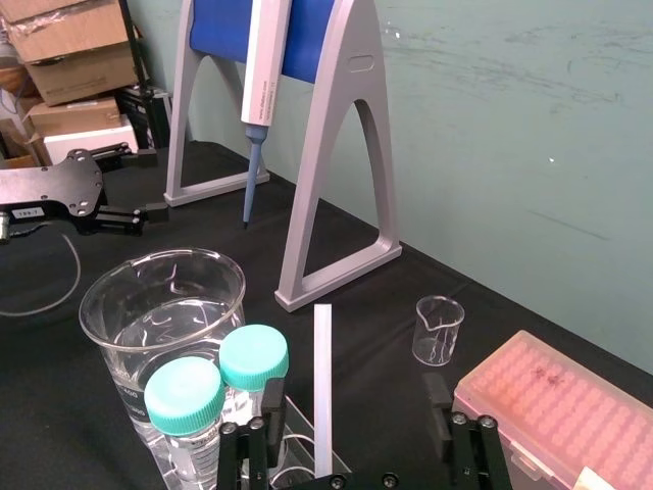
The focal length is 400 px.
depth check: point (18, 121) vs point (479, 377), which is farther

point (18, 121)

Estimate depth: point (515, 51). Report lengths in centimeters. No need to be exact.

57

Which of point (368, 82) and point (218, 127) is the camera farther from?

point (218, 127)

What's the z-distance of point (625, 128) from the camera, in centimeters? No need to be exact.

51

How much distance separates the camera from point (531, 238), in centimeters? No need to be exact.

66

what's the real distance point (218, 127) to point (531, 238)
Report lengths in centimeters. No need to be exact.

116

